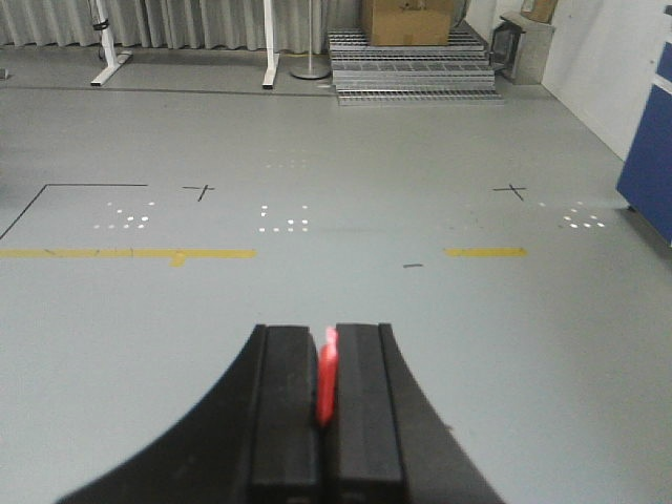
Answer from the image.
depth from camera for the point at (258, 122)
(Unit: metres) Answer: Around 2.71 meters.
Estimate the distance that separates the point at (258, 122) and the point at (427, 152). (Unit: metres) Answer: They're about 0.90 meters apart.
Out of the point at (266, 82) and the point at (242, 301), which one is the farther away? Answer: The point at (266, 82) is deeper.
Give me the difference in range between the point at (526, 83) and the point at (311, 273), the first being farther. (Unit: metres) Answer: It's 1.60 meters deeper.
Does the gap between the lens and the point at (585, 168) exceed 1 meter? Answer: Yes
